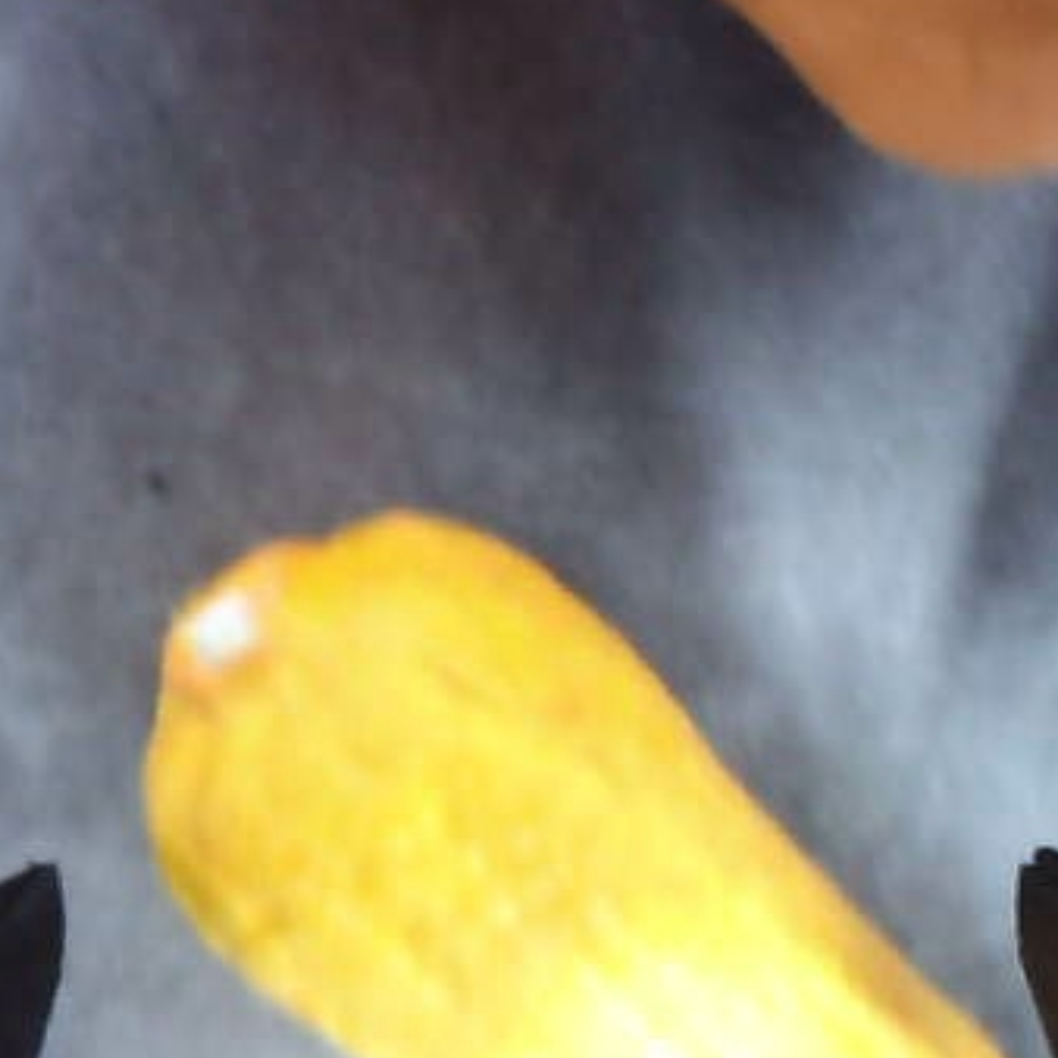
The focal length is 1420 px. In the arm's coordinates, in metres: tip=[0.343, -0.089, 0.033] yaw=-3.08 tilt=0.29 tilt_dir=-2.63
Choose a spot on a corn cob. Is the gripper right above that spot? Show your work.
Corn cob: pixel (586, 1022)
Spot straight below the gripper: (546, 903)
Error right in the image ≈ -0.001 m
Error up in the image ≈ -0.002 m
Image right, in the arm's axes = (cos(yaw), sin(yaw)) = (cos(-3.08), sin(-3.08)) = (-0.998, -0.062)
Image up, in the arm's axes = (-sin(yaw), cos(yaw)) = (0.062, -0.998)
Move = error right × image right + error up × image up = -0.001 × (-0.998, -0.062) + (-0.002) × (0.062, -0.998) = (0.001, 0.002) m
New position = tip + move = (0.343, -0.089) + (0.001, 0.002) = (0.344, -0.087) m
Distance to move = √(0.001² + 0.002²) = 0.002 m
Lined up (within 0.02 m)? 0.002 < 0.02, so yes
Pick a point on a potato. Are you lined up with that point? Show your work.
Potato: pixel (993, 4)
Spot straight below the gripper: (546, 903)
Error right in the image ≈ 0.025 m
Error up in the image ≈ 0.075 m
Image right, in the arm's axes = (cos(yaw), sin(yaw)) = (cos(-3.08), sin(-3.08)) = (-0.998, -0.062)
Image up, in the arm's axes = (-sin(yaw), cos(yaw)) = (0.062, -0.998)
Move = error right × image right + error up × image up = 0.025 × (-0.998, -0.062) + 0.075 × (0.062, -0.998) = (-0.020, -0.076) m
New position = tip + move = (0.343, -0.089) + (-0.020, -0.076) = (0.323, -0.165) m
Distance to move = √((-0.020)² + (-0.076)²) = 0.079 m
Lined up (within 0.02 m)? 0.079 ≥ 0.02, so no
